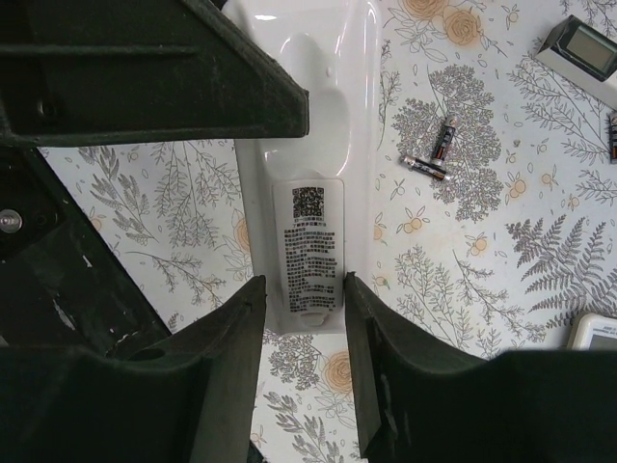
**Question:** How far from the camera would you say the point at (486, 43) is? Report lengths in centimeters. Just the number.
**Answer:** 31.0

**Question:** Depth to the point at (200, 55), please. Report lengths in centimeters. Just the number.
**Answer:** 10.2

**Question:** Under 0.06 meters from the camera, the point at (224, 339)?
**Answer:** No.

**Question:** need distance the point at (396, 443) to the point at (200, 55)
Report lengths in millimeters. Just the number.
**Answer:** 103

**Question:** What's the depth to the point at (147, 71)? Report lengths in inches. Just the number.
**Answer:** 4.1

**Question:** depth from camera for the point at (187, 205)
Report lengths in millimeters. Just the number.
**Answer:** 318

